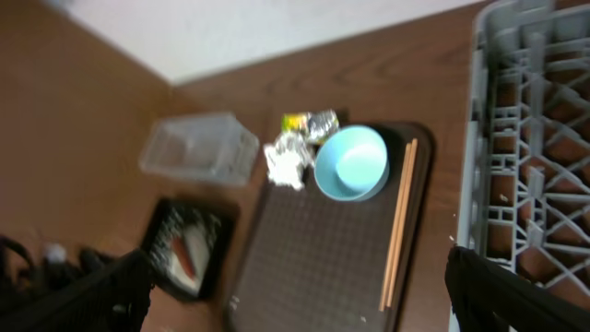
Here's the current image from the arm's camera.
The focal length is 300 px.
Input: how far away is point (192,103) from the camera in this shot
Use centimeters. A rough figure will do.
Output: 93 cm.
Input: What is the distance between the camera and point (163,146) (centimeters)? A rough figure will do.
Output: 79 cm.
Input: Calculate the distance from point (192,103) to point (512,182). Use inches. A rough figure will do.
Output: 33 in.
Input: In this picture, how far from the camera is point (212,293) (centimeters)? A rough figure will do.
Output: 58 cm.
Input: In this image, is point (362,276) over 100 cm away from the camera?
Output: No.
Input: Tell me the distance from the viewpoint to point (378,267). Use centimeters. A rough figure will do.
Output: 42 cm.
